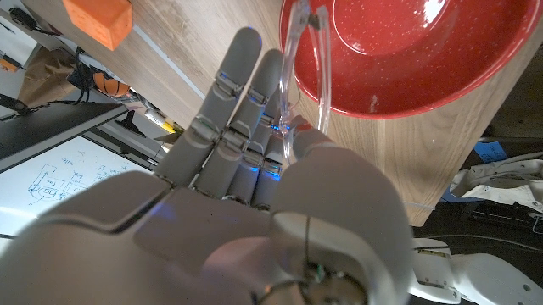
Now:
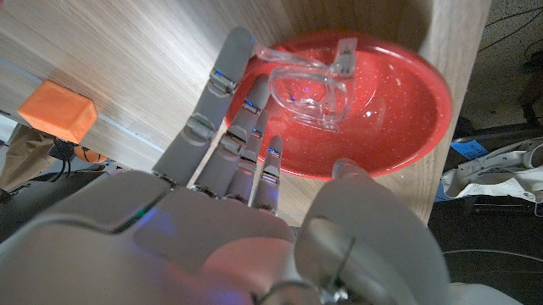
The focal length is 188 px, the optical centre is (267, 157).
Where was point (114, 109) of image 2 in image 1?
[152, 19]
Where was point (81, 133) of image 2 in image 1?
[116, 40]
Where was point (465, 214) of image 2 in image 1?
[462, 219]
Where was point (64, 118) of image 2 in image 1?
[105, 15]
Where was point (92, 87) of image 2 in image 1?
out of view
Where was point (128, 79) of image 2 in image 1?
out of view
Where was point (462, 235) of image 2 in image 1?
[455, 237]
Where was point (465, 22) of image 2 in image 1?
out of view
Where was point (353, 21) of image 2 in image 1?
out of view
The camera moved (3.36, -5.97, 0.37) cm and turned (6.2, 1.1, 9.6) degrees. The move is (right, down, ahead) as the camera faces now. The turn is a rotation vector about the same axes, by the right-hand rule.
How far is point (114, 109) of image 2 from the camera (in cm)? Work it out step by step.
Same point in image 1: (152, 19)
Lens distortion: small, but non-square pixels can throw off triangulation
Estimated depth: about 29.8 cm
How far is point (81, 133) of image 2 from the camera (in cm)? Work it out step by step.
Same point in image 1: (116, 40)
Lens distortion: small, but non-square pixels can throw off triangulation
Estimated depth: about 29.6 cm
